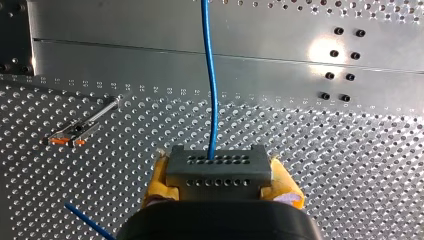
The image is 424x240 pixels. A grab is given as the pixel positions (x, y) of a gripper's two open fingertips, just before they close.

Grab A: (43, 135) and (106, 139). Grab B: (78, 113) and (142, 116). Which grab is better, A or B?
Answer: A

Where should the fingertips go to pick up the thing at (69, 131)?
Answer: [[72, 155], [75, 106]]

